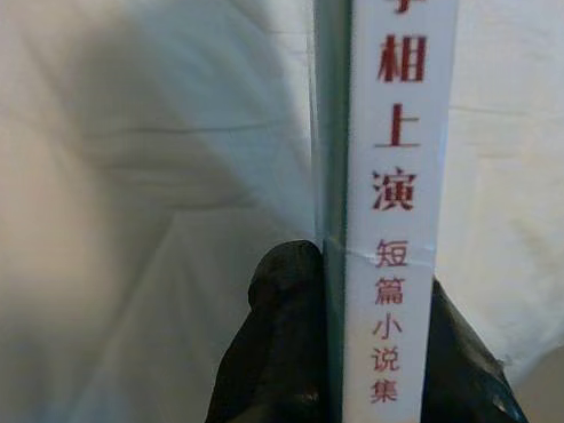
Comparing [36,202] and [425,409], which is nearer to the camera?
[425,409]

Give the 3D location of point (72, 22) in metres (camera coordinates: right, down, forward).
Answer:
(-0.076, -0.069, 0.177)

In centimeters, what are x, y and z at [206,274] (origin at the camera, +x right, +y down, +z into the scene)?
(-2.7, 2.3, 16.7)

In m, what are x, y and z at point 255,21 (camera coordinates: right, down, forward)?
(-0.012, -0.087, 0.218)

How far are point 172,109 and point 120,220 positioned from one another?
0.05m

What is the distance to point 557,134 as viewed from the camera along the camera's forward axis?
0.32m

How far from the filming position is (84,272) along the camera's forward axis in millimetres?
149

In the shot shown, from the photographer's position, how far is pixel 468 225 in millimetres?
248

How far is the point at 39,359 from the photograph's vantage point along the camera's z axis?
5.34 inches

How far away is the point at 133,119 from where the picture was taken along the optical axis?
0.572ft

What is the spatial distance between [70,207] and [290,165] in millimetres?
87

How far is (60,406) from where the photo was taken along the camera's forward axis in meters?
0.14

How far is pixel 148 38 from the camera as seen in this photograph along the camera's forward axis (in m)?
0.19

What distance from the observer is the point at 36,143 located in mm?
156

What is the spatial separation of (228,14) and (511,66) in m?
0.20

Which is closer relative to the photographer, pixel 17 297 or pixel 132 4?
pixel 17 297

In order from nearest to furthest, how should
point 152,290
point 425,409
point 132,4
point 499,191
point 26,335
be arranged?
point 425,409
point 26,335
point 152,290
point 132,4
point 499,191

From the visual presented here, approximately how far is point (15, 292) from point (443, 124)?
5.19 inches

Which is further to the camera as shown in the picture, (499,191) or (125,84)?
(499,191)

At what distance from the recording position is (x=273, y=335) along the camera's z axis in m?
0.07

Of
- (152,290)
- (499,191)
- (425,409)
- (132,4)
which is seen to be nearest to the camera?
(425,409)

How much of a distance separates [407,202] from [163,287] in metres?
0.12

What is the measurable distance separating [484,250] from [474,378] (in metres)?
0.21
